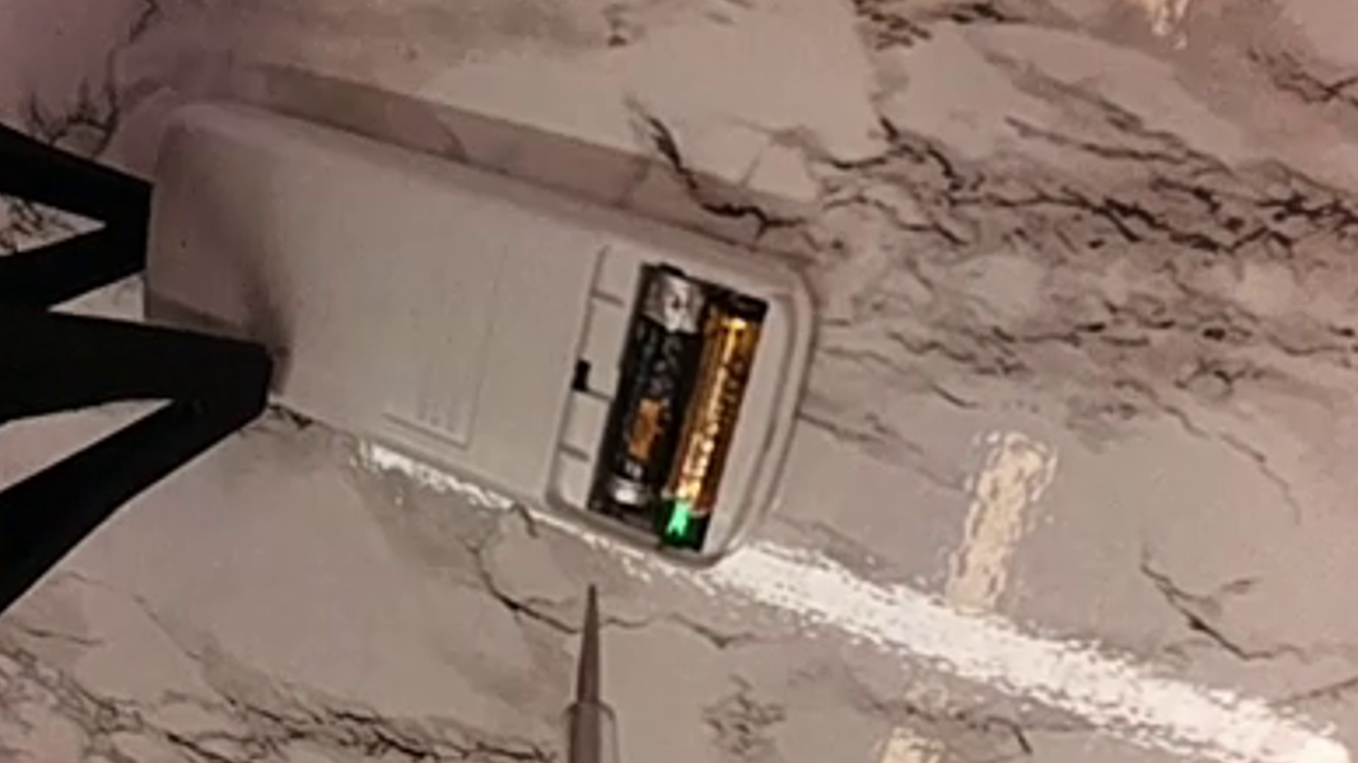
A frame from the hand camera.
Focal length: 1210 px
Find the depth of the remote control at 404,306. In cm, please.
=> 21.2 cm.
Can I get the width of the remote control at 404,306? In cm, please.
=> 5.2 cm.
